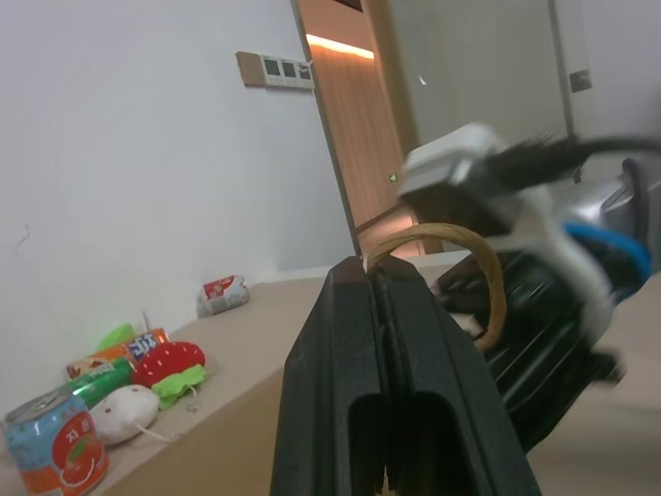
(1) Estimate depth: the spot at pixel (x=178, y=243).
Solution: The camera is 83.4 centimeters from the spot at pixel (x=178, y=243).
(2) Estimate depth: the spot at pixel (x=437, y=236).
Solution: The camera is 9.6 centimeters from the spot at pixel (x=437, y=236).
(3) Estimate depth: the spot at pixel (x=114, y=30).
Solution: The camera is 80.0 centimeters from the spot at pixel (x=114, y=30).
(4) Estimate depth: the spot at pixel (x=145, y=434).
Solution: The camera is 43.8 centimeters from the spot at pixel (x=145, y=434).
(5) Estimate depth: the spot at pixel (x=168, y=386).
Solution: The camera is 49.4 centimeters from the spot at pixel (x=168, y=386).
(6) Estimate depth: the spot at pixel (x=84, y=345).
Solution: The camera is 66.2 centimeters from the spot at pixel (x=84, y=345).
(7) Camera distance of the spot at pixel (x=118, y=36)?
Solution: Approximately 80.4 centimeters.
(8) What is the true 3D distance from the spot at pixel (x=114, y=30) to the spot at pixel (x=84, y=345)?
Solution: It's about 61.2 centimeters.
